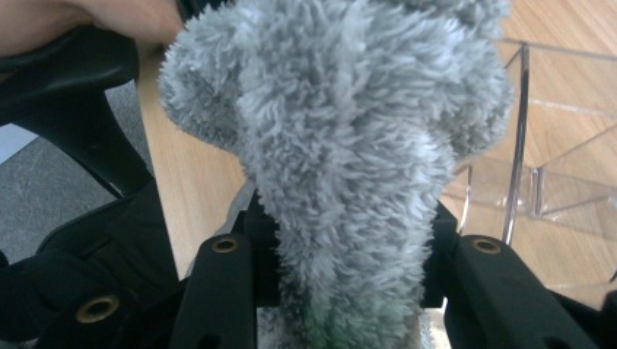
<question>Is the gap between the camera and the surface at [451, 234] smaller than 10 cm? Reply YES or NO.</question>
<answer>YES</answer>
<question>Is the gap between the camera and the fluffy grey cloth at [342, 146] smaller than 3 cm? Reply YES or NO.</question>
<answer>NO</answer>
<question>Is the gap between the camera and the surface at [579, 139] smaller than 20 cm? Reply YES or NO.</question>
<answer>NO</answer>
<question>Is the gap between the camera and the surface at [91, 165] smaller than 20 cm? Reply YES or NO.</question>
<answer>NO</answer>
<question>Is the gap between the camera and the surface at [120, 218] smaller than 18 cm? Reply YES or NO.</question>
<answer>NO</answer>
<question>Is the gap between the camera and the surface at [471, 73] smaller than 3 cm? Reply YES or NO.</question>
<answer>NO</answer>
